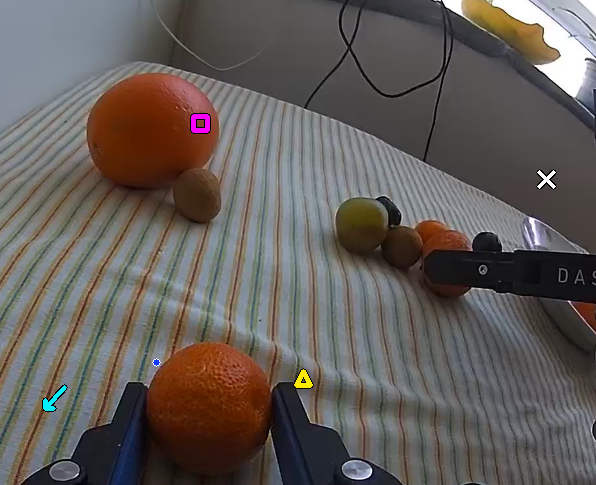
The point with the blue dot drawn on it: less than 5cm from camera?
no
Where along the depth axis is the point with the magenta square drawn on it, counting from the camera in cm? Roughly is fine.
20cm
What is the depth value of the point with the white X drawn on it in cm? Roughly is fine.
64cm
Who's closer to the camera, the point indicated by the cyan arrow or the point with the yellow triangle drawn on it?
the point indicated by the cyan arrow
